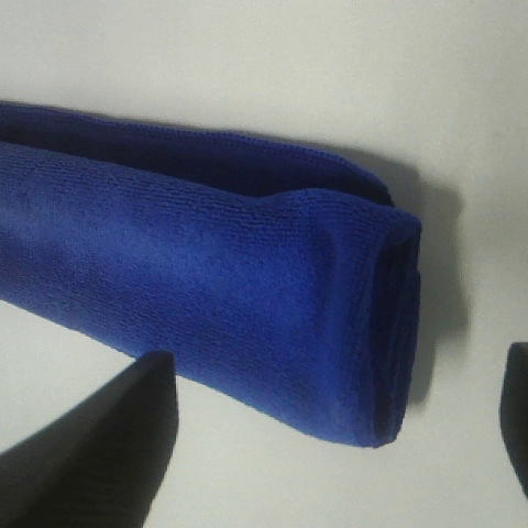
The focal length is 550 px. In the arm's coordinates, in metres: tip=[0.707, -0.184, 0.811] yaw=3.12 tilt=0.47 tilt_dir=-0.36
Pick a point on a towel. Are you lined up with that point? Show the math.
Towel: pixel (252, 257)
Spot straight below the gripper: (386, 335)
Error right in the image ≈ -0.042 m
Error up in the image ≈ 0.017 m
Image right, in the arm's axes = (cos(yaw), sin(yaw)) = (cos(3.12), sin(3.12)) = (-1.000, 0.022)
Image up, in the arm's axes = (-sin(yaw), cos(yaw)) = (-0.022, -1.000)
Move = error right * image right + error up * image up = -0.042 * (-1.000, 0.022) + 0.017 * (-0.022, -1.000) = (0.042, -0.018) m
New position = tip + move = (0.707, -0.184) + (0.042, -0.018) = (0.749, -0.202) m
Distance to move = sqrt(0.042^2 + (-0.018)^2) = 0.046 m
Lined up (within 0.02 m)? 0.046 >= 0.02, so no
